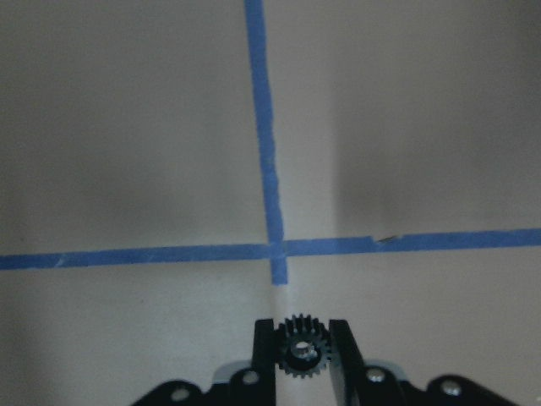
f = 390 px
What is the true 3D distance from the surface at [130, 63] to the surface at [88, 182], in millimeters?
About 75 mm

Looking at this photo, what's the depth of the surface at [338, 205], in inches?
About 8.7 in

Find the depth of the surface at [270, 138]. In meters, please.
About 0.218 m

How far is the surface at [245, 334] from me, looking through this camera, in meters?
About 0.243 m

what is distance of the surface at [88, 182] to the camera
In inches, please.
About 9.3 in

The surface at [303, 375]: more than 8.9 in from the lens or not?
No

